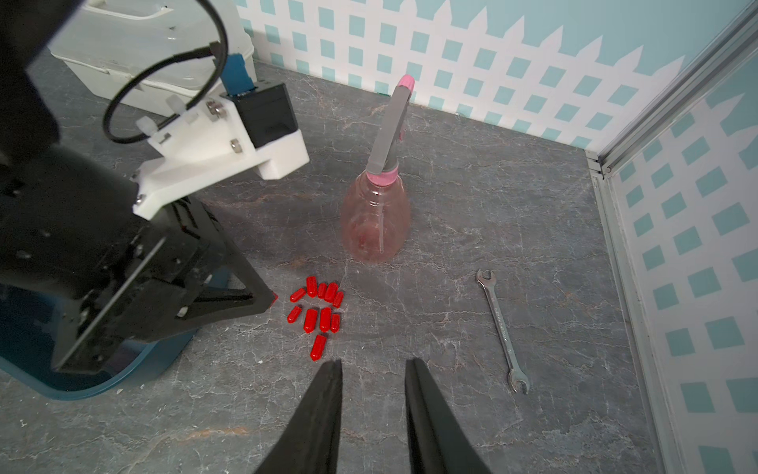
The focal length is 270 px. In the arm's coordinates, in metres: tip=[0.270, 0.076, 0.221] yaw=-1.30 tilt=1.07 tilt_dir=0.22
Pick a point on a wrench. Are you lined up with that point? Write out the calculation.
Wrench: at (517, 377)
Going straight down, the gripper lands at: (354, 410)
Offset right in the image ≈ 0.181 m
Offset up in the image ≈ 0.031 m
Image right, in the arm's axes = (cos(yaw), sin(yaw)) = (cos(-1.30), sin(-1.30)) = (0.267, -0.964)
Image up, in the arm's axes = (-sin(yaw), cos(yaw)) = (0.964, 0.267)
Move = offset right × image right + offset up × image up = 0.181 × (0.267, -0.964) + 0.031 × (0.964, 0.267) = (0.078, -0.166) m
Target = tip + move = (0.270, 0.076) + (0.078, -0.166) = (0.348, -0.090) m
Length of the move = √(0.078² + (-0.166)²) = 0.183 m
Lined up (within 0.02 m)? 0.183 ≥ 0.02, so no
